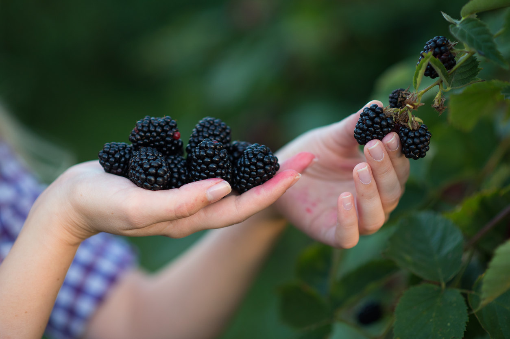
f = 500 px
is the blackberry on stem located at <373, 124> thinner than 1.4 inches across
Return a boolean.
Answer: True
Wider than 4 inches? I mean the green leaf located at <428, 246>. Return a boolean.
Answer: False
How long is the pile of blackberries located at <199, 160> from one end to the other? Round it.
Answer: About 4 inches.
